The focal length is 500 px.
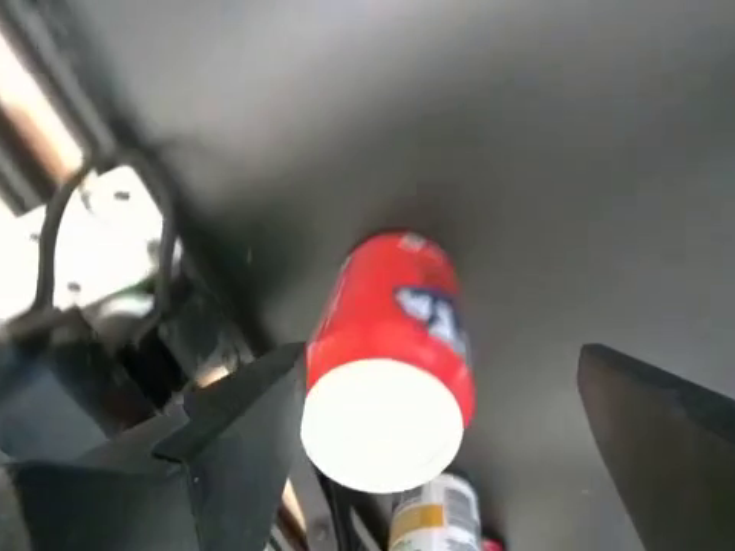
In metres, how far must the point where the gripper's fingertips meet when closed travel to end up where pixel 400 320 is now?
0.07

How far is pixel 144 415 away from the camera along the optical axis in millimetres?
186

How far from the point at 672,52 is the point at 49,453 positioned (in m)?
0.29

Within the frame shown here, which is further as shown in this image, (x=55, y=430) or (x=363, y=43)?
(x=363, y=43)

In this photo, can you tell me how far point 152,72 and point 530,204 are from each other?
205mm

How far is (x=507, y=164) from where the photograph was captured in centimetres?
25.1

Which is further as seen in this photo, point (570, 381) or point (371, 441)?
point (570, 381)

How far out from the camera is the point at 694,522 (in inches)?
2.66

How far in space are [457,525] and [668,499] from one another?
0.23m

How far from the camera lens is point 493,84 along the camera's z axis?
23.7cm

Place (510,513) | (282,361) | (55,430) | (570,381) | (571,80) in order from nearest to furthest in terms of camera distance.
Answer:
(282,361) < (55,430) < (571,80) < (570,381) < (510,513)

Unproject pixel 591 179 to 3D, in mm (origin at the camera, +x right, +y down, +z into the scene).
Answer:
(116, -49, 249)

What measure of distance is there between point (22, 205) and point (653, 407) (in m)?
0.30

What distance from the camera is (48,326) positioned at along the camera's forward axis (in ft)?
0.61

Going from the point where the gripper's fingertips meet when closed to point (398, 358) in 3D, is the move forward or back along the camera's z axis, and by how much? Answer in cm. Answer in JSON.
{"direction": "forward", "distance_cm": 5.5}

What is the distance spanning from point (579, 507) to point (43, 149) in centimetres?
39.5

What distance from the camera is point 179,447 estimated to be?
0.06 meters

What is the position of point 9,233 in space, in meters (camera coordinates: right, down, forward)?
(-0.192, -0.023, 0.276)

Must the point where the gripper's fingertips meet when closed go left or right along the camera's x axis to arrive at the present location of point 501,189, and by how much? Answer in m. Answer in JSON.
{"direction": "right", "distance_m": 0.054}

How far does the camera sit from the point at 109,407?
174 millimetres

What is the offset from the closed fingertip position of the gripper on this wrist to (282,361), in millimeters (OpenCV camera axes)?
(-32, -4, -14)

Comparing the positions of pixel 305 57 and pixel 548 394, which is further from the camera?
pixel 548 394

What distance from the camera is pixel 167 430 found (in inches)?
2.63

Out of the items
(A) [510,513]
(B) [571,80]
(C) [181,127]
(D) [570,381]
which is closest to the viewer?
(B) [571,80]

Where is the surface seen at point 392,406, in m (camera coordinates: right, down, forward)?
(0.009, 0.045, 0.169)

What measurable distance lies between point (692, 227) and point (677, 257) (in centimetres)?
1.8

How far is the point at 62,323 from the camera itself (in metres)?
0.19
